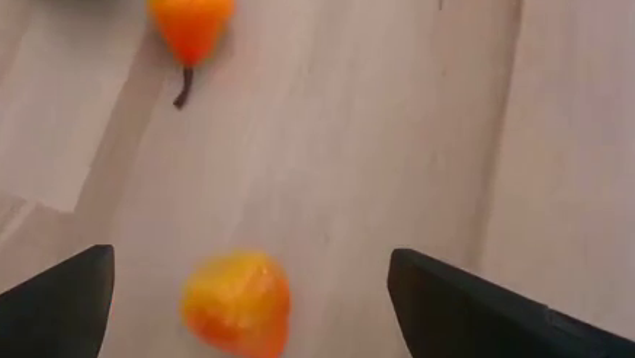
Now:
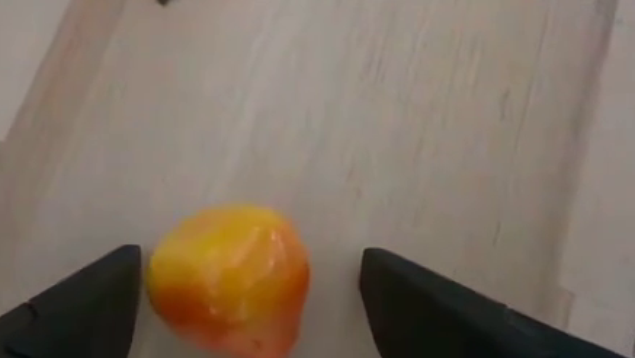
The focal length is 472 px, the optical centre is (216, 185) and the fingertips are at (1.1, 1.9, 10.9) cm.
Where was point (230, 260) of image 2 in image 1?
[236, 288]
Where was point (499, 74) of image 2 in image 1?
[427, 140]
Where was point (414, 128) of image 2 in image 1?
[367, 185]
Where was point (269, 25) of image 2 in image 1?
[257, 119]
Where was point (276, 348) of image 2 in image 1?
[272, 350]
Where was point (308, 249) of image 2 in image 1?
[290, 280]
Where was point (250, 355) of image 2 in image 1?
[254, 356]
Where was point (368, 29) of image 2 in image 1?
[329, 116]
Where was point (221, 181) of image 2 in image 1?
[229, 234]
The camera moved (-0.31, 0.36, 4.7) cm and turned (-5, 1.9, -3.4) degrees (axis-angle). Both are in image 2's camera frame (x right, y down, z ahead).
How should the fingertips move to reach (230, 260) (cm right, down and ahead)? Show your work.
In image 1: (236, 288)
Lens distortion: small
With the camera's turn undone = (236, 288) rotated by (5, -1.9, 3.4) degrees = (215, 246)
Disparity in x = 215 - 230 = -15 px
Pixels from centre = 215 - 216 = -1 px
Depth = (focal length * move right - pixels from centre * move ahead) / disparity = (472 * (-0.31) - (-1) * 4.7) / (-15) = (-146.32 - (-4.7)) / (-15) = -141.62 / (-15) = 9.4 cm
Right of the camera = (x - centre x) * depth / focal length = (230 - 216) * 9.4 / 472 = 0.3 cm
Down from the camera = (y - centre y) * depth / focal length = (260 - 185) * 9.4 / 472 = 1.5 cm
From the fingertips = (right, down, depth) - fingertips = (0.3, 1.5, 9.4) - (1.1, 1.9, 10.9) = (-0.8, -0.4, -1.5) cm
Between the fingers? yes
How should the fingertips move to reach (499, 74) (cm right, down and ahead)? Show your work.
In image 1: (427, 140)
Lens distortion: small
With the camera's turn undone = (427, 140) rotated by (5, -1.9, 3.4) degrees = (414, 111)
Disparity in x = 414 - 499 = -85 px
Pixels from centre = 414 - 216 = 198 px
Depth = (focal length * move right - pixels from centre * move ahead) / disparity = (472 * (-0.31) - 198 * 4.7) / (-85) = (-146.32 - 930.6) / (-85) = -1076.92 / (-85) = 12.7 cm
Right of the camera = (x - centre x) * depth / focal length = (499 - 216) * 12.7 / 472 = 7.6 cm
Down from the camera = (y - centre y) * depth / focal length = (74 - 185) * 12.7 / 472 = -3.0 cm
From the fingertips = (right, down, depth) - fingertips = (7.6, -3.0, 12.7) - (1.1, 1.9, 10.9) = (6.5, -4.9, 1.8) cm
Between the fingers? no
